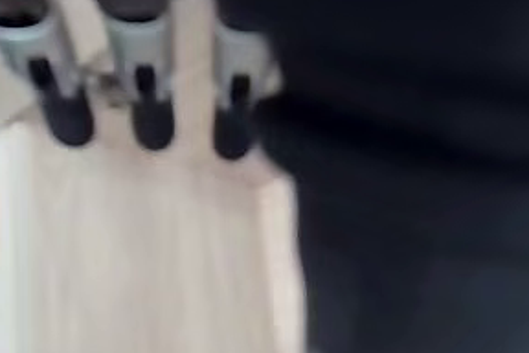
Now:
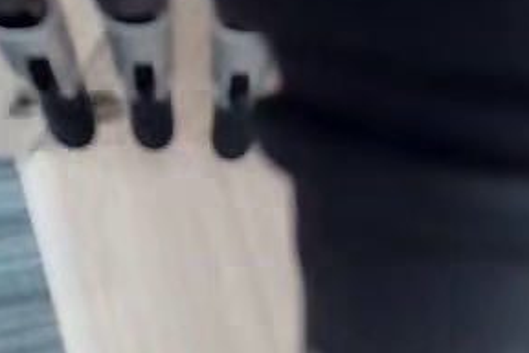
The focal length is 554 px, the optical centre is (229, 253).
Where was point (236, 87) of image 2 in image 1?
on the gripper
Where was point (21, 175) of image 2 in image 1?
out of view
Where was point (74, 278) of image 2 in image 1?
[28, 280]
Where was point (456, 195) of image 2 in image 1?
on the gripper
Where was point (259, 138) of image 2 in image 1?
on the gripper
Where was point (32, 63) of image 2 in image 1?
on the gripper
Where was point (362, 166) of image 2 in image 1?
on the gripper
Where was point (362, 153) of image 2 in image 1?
on the gripper
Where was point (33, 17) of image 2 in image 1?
on the gripper
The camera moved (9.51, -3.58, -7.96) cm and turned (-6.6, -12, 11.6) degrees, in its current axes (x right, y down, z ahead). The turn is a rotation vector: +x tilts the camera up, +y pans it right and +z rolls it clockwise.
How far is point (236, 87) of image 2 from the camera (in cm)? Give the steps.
Match in image 1: it moves with the camera, so can't triangulate
Depth ≈ 11.4 cm
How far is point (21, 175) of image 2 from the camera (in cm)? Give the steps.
Match in image 1: out of view, so can't triangulate
Depth ≈ 64.0 cm
